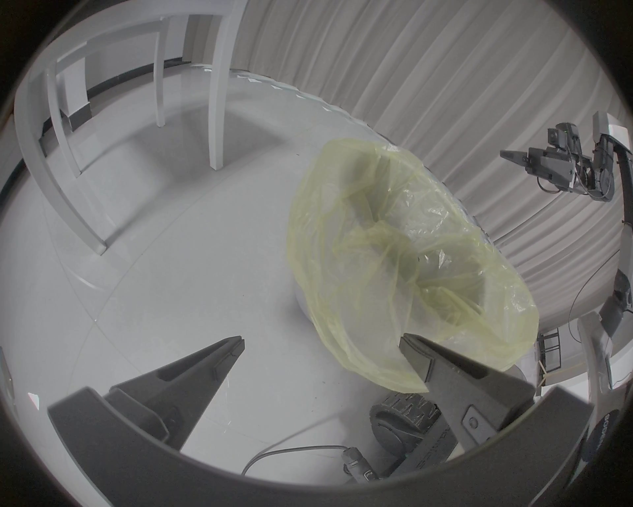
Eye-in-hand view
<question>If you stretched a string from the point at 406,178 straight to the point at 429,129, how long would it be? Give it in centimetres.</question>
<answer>113.6 centimetres</answer>
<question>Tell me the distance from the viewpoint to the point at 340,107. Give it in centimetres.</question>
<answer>98.4 centimetres</answer>
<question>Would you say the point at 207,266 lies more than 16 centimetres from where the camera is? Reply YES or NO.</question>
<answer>YES</answer>
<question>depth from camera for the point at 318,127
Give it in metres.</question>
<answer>0.723 metres</answer>
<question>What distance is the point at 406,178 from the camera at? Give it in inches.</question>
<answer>8.6 inches</answer>
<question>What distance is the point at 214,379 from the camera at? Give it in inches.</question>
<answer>2.4 inches</answer>
